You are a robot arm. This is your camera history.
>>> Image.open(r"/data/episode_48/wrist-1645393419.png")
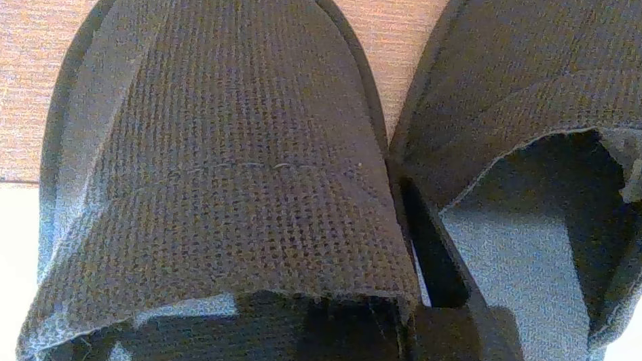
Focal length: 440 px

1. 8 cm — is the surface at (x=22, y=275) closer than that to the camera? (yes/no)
No.
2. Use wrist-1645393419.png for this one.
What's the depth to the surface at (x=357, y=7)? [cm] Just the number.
19.2
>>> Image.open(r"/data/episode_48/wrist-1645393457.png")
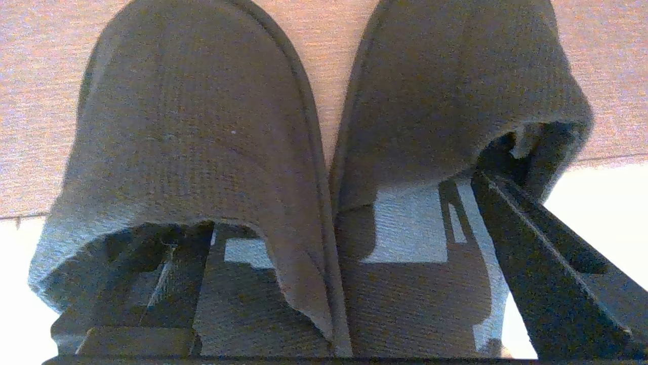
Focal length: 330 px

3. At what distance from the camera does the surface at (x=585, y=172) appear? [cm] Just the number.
18.8
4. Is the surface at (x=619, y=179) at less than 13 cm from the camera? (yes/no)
No.
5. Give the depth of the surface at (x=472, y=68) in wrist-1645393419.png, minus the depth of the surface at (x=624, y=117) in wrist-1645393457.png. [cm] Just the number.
-3.1
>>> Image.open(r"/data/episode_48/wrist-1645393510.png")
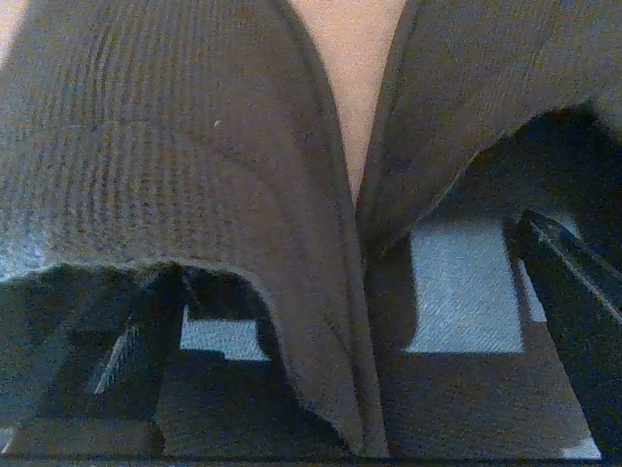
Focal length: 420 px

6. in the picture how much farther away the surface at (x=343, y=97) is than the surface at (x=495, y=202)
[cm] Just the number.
3.9
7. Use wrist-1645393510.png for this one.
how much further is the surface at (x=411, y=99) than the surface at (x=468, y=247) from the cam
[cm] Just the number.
2.9
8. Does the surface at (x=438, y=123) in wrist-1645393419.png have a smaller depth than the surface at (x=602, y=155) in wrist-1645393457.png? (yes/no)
Yes.
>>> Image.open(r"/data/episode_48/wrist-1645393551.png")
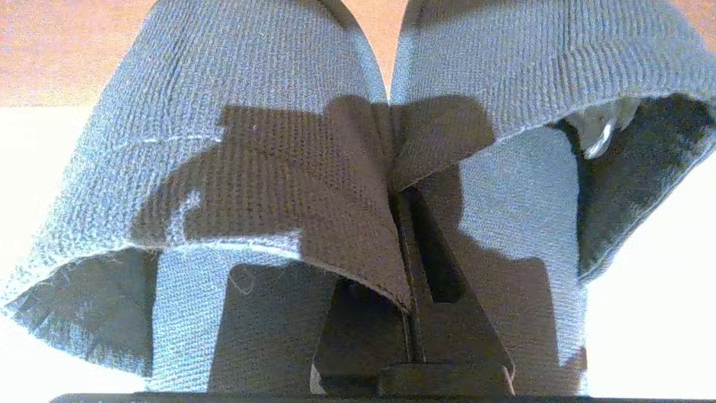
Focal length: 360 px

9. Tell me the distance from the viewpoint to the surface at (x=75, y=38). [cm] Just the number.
37.5
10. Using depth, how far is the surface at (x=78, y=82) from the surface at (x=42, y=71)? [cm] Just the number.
3.7
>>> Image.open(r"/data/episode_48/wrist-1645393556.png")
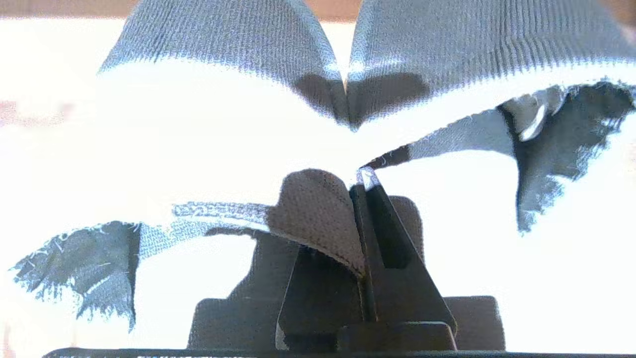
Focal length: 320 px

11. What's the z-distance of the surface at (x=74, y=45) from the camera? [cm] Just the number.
44.0
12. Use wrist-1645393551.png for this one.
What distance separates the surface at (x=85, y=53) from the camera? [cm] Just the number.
37.4
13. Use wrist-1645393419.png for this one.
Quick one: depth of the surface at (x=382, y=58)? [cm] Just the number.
18.8
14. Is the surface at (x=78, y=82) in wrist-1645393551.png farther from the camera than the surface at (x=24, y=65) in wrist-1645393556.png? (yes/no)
No.
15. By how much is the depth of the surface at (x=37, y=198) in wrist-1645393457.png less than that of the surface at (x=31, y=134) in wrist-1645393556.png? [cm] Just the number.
27.6
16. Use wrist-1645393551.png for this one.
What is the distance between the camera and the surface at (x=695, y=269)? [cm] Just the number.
37.3
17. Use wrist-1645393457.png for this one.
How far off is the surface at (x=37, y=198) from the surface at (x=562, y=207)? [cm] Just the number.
27.7
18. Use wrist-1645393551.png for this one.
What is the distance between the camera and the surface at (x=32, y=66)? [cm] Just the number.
37.2
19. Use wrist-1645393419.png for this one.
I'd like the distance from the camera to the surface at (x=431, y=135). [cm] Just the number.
16.5
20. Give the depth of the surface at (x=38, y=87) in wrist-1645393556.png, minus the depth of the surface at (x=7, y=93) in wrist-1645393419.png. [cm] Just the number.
26.7
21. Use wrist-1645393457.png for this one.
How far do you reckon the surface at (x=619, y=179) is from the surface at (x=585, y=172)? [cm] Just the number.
2.0
